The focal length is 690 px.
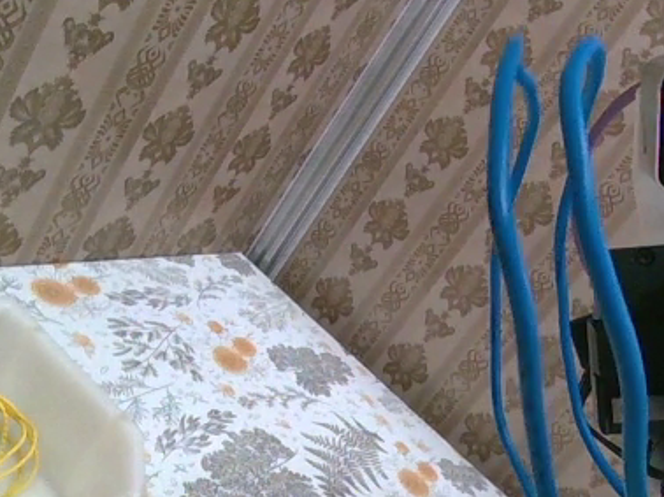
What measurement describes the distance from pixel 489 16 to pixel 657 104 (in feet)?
2.281

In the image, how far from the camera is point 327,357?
2.841ft

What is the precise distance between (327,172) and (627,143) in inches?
15.52

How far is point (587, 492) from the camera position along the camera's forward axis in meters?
0.809

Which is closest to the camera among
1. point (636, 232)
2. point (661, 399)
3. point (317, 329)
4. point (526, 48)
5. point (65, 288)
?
point (661, 399)

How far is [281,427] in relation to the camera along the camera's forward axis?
2.248 feet

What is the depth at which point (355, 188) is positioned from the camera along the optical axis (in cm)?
95.4

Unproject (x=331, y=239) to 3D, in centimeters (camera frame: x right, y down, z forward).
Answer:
(0.1, -1.2, 97.6)

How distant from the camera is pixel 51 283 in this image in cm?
68.2

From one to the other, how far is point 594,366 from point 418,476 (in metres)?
0.552

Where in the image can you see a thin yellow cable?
[4,420]

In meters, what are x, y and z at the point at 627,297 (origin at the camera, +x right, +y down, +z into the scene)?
(0.101, 0.017, 0.222)

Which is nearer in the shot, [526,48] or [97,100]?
[97,100]

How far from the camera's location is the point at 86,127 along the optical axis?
0.631m

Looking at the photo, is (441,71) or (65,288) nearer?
(65,288)

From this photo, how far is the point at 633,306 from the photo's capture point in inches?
8.73

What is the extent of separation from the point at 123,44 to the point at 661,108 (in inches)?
19.39

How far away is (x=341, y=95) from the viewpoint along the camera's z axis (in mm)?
911
